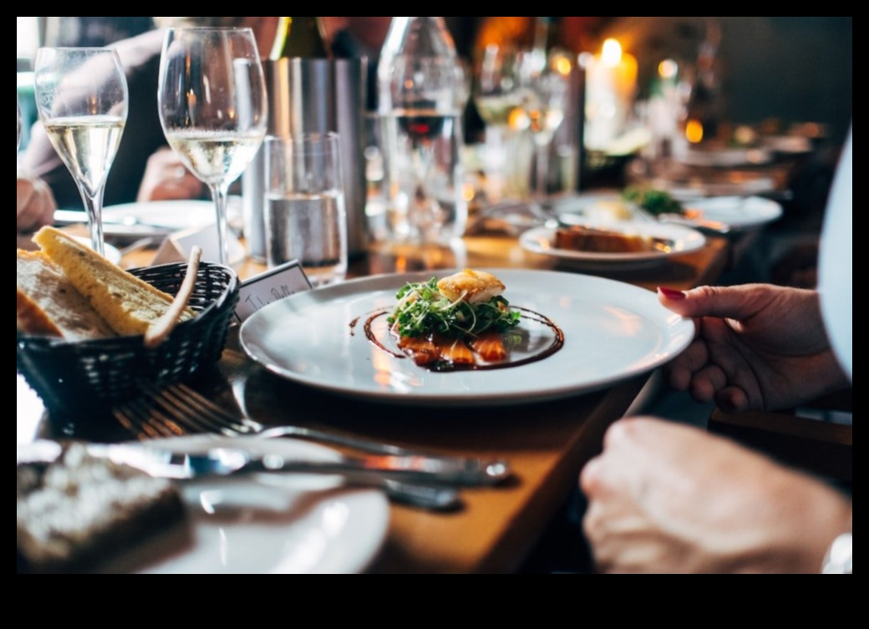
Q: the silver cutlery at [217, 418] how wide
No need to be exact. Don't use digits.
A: One inch.
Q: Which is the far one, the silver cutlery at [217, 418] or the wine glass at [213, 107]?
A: The wine glass.
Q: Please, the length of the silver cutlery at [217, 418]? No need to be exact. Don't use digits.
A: Eight inches.
